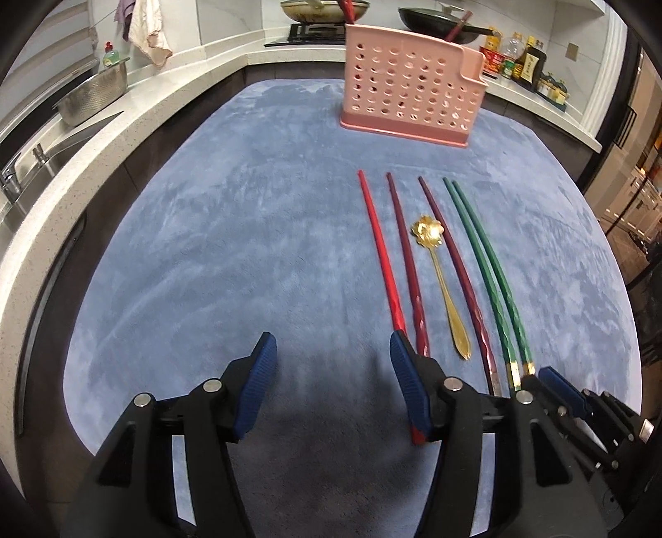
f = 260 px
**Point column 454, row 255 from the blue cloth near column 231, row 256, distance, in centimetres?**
It's about 18.0 centimetres.

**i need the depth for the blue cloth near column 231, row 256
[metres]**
0.188 metres.

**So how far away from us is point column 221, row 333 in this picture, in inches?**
I'd estimate 6.1 inches.

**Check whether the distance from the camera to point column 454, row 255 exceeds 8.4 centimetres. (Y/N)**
Y.

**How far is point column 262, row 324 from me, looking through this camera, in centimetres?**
Looks like 16.1 centimetres.

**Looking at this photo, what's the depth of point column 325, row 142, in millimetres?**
278 millimetres from the camera.

